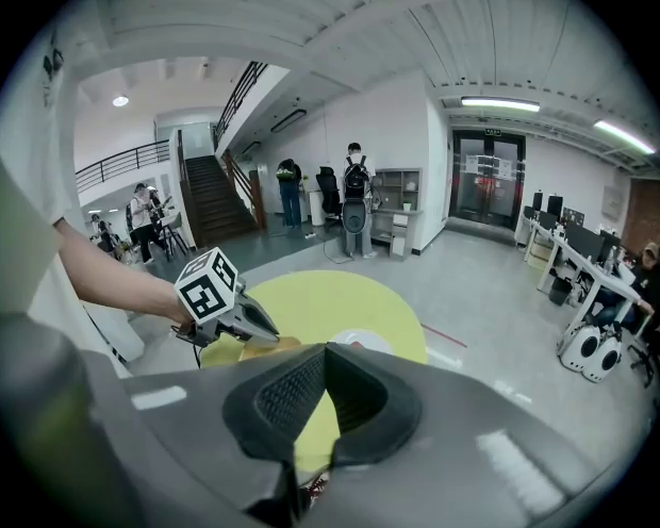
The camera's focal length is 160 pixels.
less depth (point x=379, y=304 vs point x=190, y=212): Point x=379, y=304.
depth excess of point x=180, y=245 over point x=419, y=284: 1.9 ft.
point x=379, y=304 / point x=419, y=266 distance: 6.3 ft.
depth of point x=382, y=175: 7.3 ft.
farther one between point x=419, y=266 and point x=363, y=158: Point x=419, y=266.
